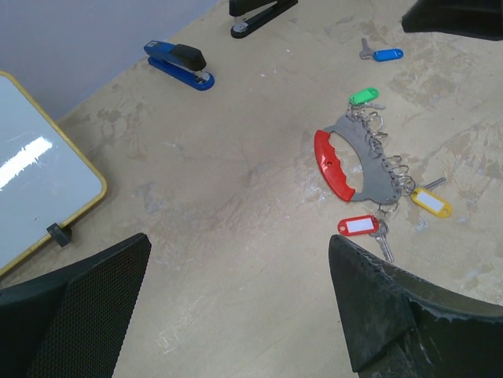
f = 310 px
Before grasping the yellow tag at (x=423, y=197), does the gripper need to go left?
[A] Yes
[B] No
[B]
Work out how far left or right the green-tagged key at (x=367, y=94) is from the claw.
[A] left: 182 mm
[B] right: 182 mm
[B]
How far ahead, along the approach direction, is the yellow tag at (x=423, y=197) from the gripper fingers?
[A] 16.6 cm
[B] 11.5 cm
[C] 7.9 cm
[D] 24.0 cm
[A]
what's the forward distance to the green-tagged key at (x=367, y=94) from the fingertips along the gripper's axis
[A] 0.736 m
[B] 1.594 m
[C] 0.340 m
[C]
